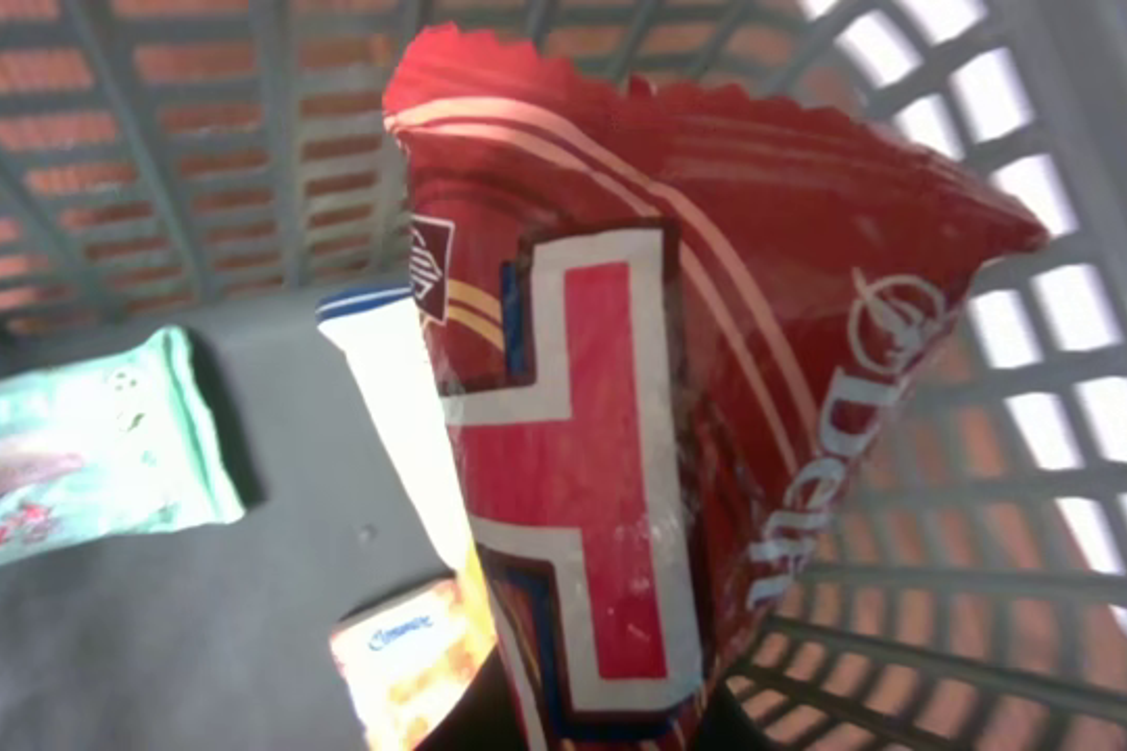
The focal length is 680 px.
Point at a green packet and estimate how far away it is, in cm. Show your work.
Pixel: (69, 451)
Edges: (27, 373), (75, 544)
Size in pixels = √((75 - 27)² + (544 - 373)²) = 178 px
True size ≈ 6.7 cm
Distance from the camera = focal length × true size / size in pixels = 680 × 6.7 / 178 = 25.6 cm
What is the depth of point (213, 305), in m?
0.296
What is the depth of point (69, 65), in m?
0.155
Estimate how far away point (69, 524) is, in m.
0.246
